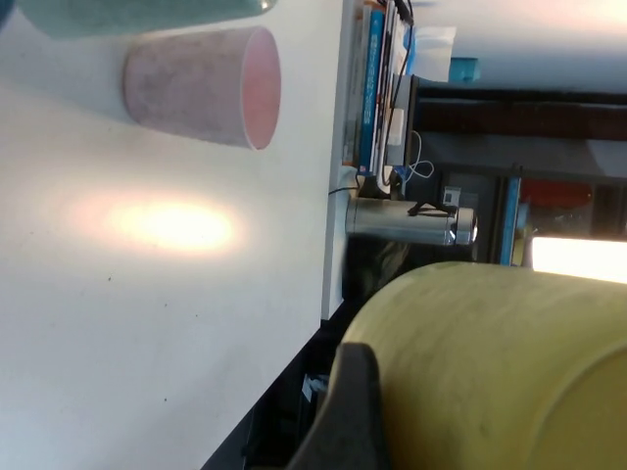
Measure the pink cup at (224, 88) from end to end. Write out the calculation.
True size ≈ 8.7 cm
Opposite edges: (124, 88), (280, 88)
Size in the image = 280 - 124 = 156 px
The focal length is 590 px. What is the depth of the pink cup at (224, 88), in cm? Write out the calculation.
Depth = focal length · true size / size in the image = 590 · 8.7 / 156 = 32.9 cm
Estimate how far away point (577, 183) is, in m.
1.845
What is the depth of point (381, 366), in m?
0.116
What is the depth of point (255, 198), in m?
0.534
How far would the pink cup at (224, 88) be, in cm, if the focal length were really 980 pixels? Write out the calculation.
Depth = focal length · true size / size in the image = 980 · 8.7 / 156 = 54.7 cm
